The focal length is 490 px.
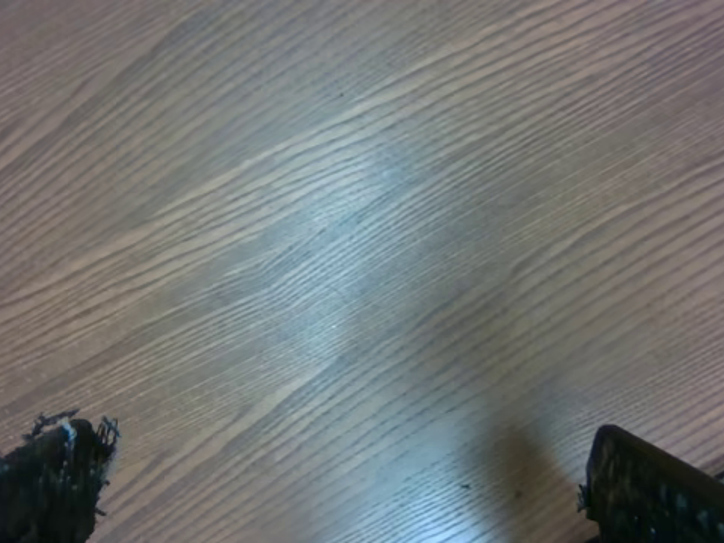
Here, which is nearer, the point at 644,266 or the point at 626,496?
the point at 626,496

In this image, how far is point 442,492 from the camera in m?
0.365

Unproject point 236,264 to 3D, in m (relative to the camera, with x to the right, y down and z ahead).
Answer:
(-0.096, -0.005, 0.370)

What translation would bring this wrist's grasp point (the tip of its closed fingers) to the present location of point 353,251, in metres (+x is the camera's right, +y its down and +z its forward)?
(-0.004, -0.050, 0.271)

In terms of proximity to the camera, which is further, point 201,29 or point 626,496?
point 201,29

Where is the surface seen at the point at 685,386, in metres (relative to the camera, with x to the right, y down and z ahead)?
(0.235, 0.084, 0.357)

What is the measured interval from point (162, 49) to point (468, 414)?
362 mm

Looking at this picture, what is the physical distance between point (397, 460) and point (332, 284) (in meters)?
0.140

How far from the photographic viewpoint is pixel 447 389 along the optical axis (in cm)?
36.4

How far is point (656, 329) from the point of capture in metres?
0.358

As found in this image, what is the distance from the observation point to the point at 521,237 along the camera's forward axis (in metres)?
0.361

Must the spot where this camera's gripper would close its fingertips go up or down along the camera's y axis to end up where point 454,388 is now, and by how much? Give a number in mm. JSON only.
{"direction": "down", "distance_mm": 52}

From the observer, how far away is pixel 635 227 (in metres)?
0.358

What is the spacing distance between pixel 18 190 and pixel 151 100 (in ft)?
0.419

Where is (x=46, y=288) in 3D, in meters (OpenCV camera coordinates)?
(-0.247, 0.014, 0.376)

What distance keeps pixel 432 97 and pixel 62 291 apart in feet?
1.052

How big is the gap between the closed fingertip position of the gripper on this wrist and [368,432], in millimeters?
285

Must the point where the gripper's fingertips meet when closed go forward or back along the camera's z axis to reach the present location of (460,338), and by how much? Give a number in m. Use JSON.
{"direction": "forward", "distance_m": 0.268}

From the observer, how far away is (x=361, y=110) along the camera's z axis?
36.5 cm

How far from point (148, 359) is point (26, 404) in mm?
106

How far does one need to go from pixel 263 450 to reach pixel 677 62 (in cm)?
41.9

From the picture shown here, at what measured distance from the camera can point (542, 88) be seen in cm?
36.0

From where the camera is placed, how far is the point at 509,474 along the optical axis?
1.190ft

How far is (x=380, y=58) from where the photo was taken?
1.196 feet
